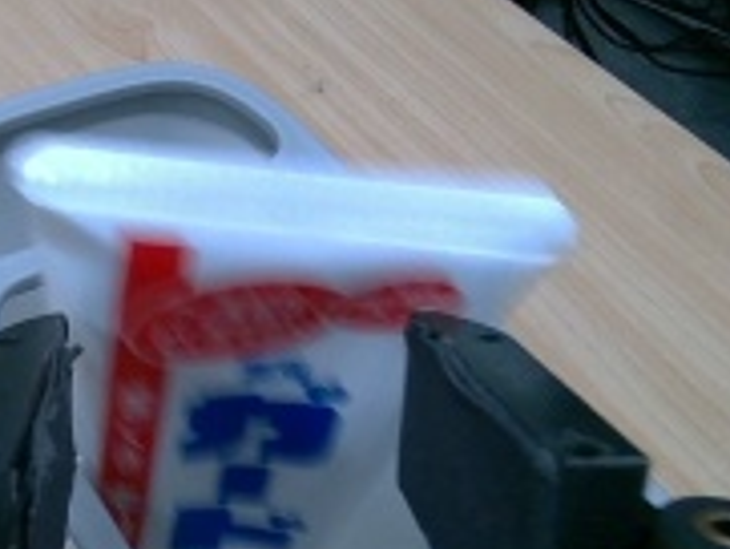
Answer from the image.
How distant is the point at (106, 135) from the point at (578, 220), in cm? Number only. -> 22.8
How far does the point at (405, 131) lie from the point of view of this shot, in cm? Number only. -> 36.7
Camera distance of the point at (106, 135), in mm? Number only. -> 173
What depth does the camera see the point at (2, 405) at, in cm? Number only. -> 7.4
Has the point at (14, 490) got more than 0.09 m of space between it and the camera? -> No.
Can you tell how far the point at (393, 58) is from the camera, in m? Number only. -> 0.398
